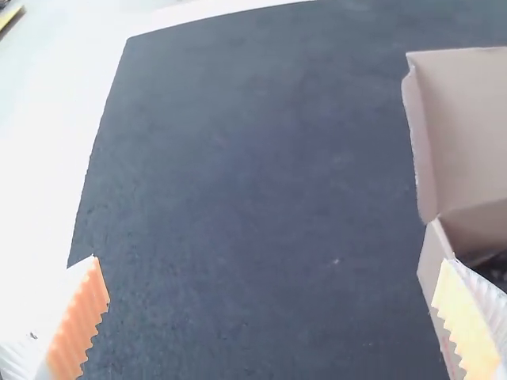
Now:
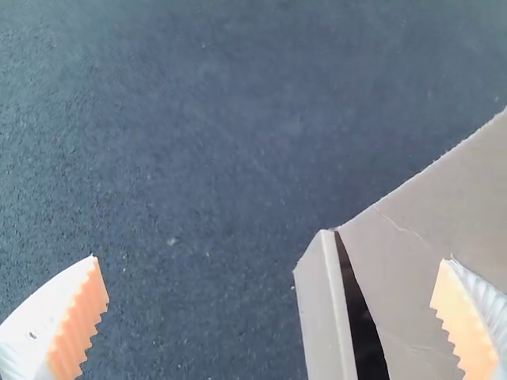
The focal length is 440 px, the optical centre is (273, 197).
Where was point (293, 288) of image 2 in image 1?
[417, 281]
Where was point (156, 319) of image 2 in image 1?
[329, 310]
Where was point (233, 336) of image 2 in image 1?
[382, 314]
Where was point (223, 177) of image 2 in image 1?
[364, 221]
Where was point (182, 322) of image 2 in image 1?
[347, 309]
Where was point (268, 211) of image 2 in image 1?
[396, 237]
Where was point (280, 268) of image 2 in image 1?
[408, 270]
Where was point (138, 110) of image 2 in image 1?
[298, 186]
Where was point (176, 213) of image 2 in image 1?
[336, 244]
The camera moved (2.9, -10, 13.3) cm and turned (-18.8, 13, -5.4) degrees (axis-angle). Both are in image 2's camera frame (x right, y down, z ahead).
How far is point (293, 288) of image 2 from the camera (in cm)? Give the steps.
Match in image 1: (417, 281)
Lens distortion: too large to triangulate
Depth by eye ≈ 26.3 cm
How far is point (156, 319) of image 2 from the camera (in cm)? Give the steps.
Match in image 1: (329, 310)
Lens distortion: too large to triangulate
Depth by eye ≈ 24.6 cm
